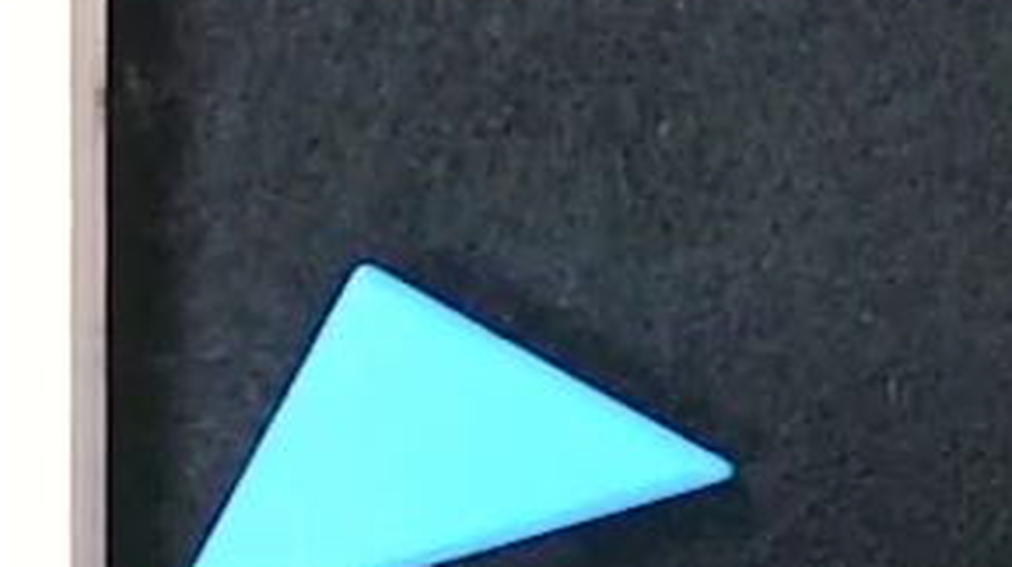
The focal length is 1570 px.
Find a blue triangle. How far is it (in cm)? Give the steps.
Pixel: (428, 439)
Edges: (364, 266), (449, 558)
Size in the image = sqrt((449 - 364)^2 + (558 - 266)^2) = 304 px
Actual size: about 2.4 cm
Distance = focal length * actual size / size in the image = 1570 * 2.4 / 304 = 12.4 cm
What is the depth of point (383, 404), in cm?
12.5
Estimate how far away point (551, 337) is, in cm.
13.3
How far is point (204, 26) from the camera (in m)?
0.131
